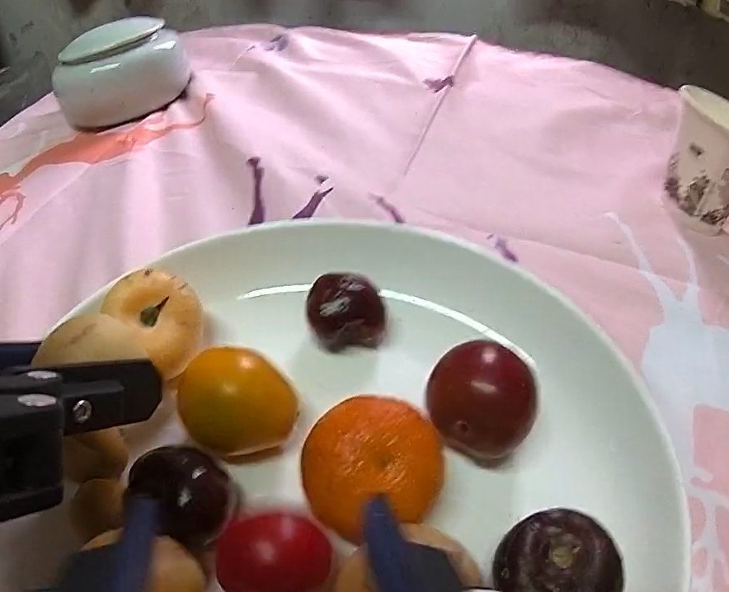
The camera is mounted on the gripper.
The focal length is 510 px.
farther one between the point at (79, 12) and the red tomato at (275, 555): The point at (79, 12)
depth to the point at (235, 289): 8.6 inches
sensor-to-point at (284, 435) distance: 6.5 inches
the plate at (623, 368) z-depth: 6.7 inches
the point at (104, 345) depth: 6.0 inches
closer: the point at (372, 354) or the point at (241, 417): The point at (241, 417)
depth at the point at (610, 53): 33.2 inches
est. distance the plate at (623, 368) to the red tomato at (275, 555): 5.4 inches
